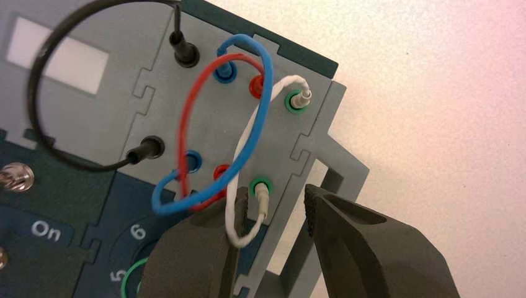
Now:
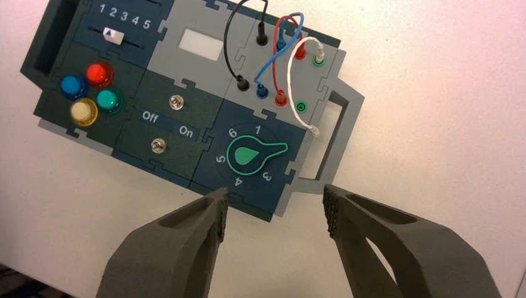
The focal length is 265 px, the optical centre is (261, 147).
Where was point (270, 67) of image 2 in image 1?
[204, 115]
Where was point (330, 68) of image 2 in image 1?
[316, 117]
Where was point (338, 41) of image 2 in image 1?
[335, 65]
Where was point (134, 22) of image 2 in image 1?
out of view
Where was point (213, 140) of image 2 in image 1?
[102, 245]
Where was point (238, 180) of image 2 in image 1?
out of view
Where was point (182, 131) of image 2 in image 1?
[39, 231]
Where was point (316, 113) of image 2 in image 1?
[288, 195]
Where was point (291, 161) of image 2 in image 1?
[242, 275]
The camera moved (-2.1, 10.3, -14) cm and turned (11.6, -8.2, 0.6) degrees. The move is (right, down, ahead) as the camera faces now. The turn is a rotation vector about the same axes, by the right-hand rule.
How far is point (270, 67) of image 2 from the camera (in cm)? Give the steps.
Same point in image 1: (204, 115)
Lens distortion: small
Corrected for the turn = (204, 115) rotated by (-11.6, 8.2, -0.6) degrees = (243, 169)
Shift in y = 169 - 67 = 102 px
Pixels from centre = 169 - 147 = 22 px
Depth = (focal length * move down - pixels from centre * move ahead) / shift = (265 * 10.3 - 22 * (-14)) / 102 = (2729.5 - (-308)) / 102 = 3037.5 / 102 = 29.8 cm
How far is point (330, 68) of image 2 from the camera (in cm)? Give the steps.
Same point in image 1: (316, 117)
Lens distortion: small
Corrected for the turn = (316, 117) rotated by (-11.6, 8.2, -0.6) degrees = (357, 170)
Shift in y = 170 - 68 = 102 px
Pixels from centre = 170 - 147 = 23 px
Depth = (focal length * move down - pixels from centre * move ahead) / shift = (265 * 10.3 - 23 * (-14)) / 102 = (2729.5 - (-322)) / 102 = 3051.5 / 102 = 29.9 cm
